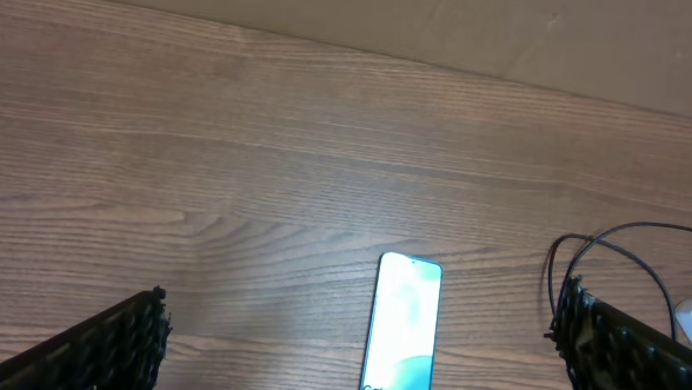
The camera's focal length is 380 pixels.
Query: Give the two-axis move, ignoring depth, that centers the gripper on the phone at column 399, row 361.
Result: 2.0 inches to the right, then 11.1 inches down
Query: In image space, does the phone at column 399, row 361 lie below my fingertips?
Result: yes
